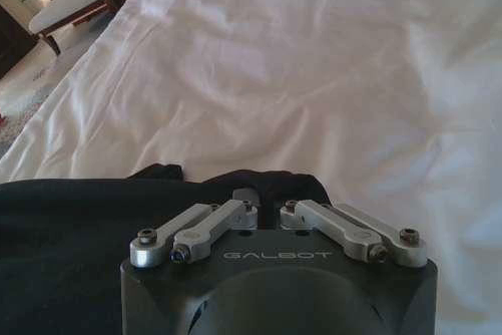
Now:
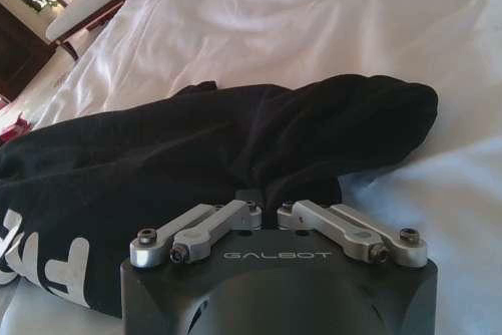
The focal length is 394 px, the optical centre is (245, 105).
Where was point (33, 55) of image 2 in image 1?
[14, 45]
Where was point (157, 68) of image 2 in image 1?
[130, 127]
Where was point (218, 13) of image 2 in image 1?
[195, 76]
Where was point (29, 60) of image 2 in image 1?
[9, 49]
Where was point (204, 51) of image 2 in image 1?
[177, 119]
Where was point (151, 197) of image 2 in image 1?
[100, 319]
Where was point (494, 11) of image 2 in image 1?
[446, 166]
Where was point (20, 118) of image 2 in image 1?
out of view
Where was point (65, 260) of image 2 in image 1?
out of view
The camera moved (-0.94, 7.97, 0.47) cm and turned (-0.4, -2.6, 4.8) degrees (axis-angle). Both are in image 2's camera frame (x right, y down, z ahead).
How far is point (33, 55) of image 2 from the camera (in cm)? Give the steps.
In image 1: (14, 45)
Lens distortion: small
With the camera's turn undone = (14, 45) rotated by (0.4, 2.6, -4.8) degrees = (33, 62)
Parallax in y = 62 - 55 = 7 px, too small to triangulate
Estimated depth ≈ 477.7 cm
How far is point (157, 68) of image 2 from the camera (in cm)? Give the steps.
In image 1: (130, 127)
Lens distortion: small
With the camera's turn undone = (130, 127) rotated by (0.4, 2.6, -4.8) degrees = (151, 133)
Parallax in y = 133 - 68 = 65 px
Pixels from centre = 133 - 105 = 28 px
Depth = (focal length × move down - pixels from centre × move ahead) / parallax = (394 × 7.97 - 28 × 0.47) / 65 = (3140.18 - 13.16) / 65 = 3127.02 / 65 = 48.1 cm
